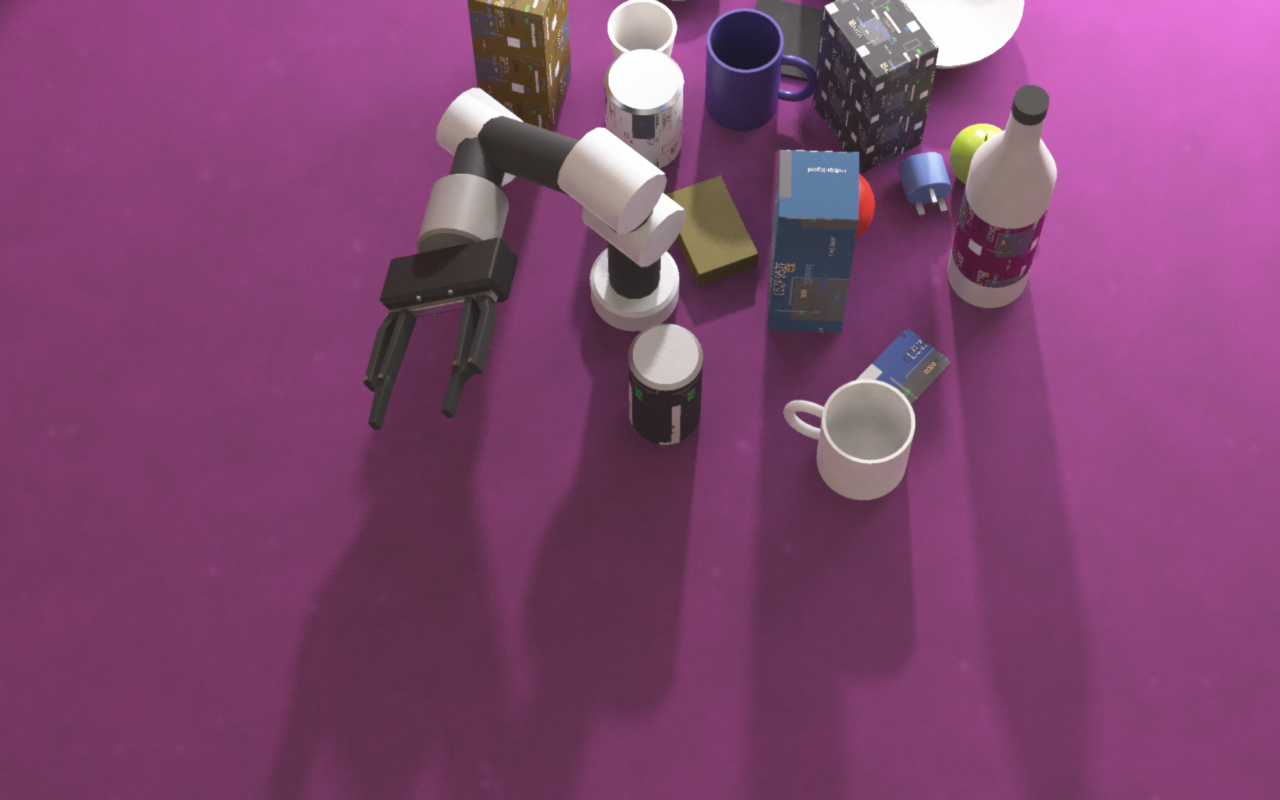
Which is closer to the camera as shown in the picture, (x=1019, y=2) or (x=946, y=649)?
(x=946, y=649)

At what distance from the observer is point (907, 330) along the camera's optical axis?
2289 millimetres

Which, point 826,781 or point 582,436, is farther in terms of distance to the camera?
point 582,436

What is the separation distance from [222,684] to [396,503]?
226 millimetres

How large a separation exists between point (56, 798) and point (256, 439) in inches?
14.64

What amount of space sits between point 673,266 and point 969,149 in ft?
1.003

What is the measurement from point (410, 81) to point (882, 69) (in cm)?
48.9

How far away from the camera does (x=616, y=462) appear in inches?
87.86

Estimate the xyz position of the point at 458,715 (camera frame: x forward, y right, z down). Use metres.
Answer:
(2.126, -0.159, 0.276)

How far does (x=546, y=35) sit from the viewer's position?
2.247 m

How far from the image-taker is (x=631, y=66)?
2289 mm

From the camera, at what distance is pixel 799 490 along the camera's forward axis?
221.8 centimetres

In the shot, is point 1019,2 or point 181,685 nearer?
point 181,685

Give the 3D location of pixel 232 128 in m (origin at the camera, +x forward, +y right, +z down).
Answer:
(2.391, -0.400, -0.267)

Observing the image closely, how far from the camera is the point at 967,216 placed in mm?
2192

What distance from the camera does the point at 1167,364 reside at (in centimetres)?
227.3

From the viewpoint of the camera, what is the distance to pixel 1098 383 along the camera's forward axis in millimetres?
2265

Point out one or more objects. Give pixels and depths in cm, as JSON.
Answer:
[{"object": "box", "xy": [713, 232], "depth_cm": 230.9}]
